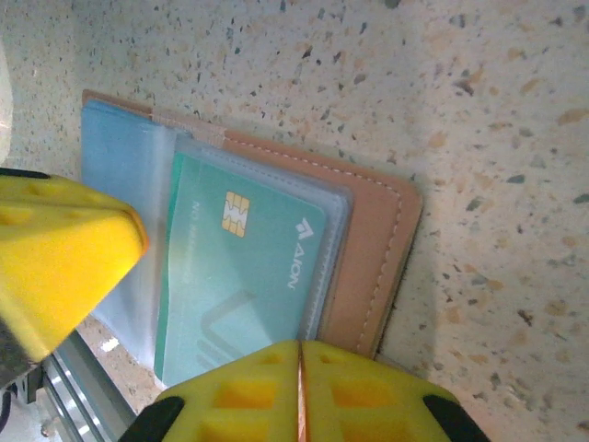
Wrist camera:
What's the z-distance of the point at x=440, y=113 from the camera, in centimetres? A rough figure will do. About 7 cm.
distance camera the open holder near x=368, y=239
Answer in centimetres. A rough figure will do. About 8 cm.
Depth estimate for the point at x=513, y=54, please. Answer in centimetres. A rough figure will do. About 6 cm.
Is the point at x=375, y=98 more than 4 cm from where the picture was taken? Yes.
